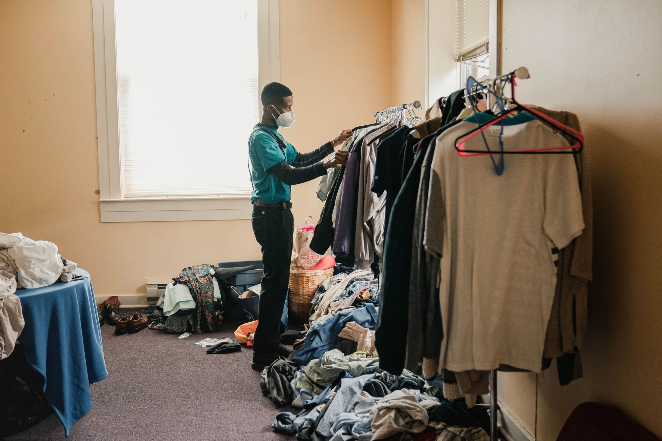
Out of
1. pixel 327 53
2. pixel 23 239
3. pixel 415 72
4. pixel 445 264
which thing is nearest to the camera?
pixel 445 264

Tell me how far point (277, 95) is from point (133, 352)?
6.52ft

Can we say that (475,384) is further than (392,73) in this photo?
No

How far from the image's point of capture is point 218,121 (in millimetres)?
4223

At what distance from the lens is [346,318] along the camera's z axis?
2729mm

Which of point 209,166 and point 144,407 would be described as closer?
point 144,407

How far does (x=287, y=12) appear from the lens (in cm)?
416

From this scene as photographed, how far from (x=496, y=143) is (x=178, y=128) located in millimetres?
3567

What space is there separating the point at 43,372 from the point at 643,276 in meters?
2.19

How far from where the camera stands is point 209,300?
3650mm

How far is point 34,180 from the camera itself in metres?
4.11

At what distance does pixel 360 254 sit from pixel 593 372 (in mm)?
962

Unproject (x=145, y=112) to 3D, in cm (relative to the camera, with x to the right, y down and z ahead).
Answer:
(-169, -99, 416)

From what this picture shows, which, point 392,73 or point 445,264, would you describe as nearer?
point 445,264

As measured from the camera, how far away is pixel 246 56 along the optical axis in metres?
4.19

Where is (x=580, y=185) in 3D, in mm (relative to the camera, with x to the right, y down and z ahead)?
(651, -91, 1193)

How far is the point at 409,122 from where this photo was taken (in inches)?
81.6

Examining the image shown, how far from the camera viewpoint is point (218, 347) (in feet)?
10.2

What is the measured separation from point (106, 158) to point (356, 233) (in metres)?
3.06

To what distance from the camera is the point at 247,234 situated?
14.0ft

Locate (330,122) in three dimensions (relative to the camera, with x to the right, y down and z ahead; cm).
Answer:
(-1, -92, 428)

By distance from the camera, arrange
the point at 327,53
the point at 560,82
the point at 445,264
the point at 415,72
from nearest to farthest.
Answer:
the point at 445,264, the point at 560,82, the point at 415,72, the point at 327,53

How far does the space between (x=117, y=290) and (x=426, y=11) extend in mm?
3535
